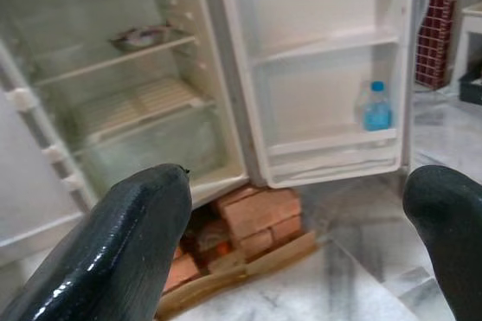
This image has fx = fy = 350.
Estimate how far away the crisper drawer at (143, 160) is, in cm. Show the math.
True span ≈ 35.4 cm
Endpoints: (90, 179), (220, 134)
Apparent span = sqrt((220 - 90)^2 + (179 - 134)^2) = 138 px
Depth = focal length * true span / apparent span = 350 * 35.4 / 138 = 89.8 cm
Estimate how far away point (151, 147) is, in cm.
92.3
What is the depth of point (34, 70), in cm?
75.3
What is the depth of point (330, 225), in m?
1.15
